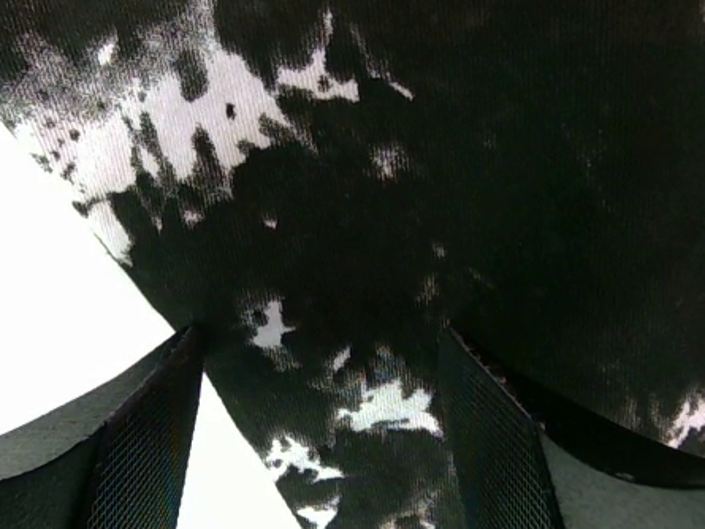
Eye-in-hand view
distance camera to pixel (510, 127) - 0.133 m
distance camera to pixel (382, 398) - 0.159 m
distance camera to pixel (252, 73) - 0.131 m
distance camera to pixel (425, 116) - 0.133 m
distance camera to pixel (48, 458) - 0.074 m
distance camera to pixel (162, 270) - 0.149 m
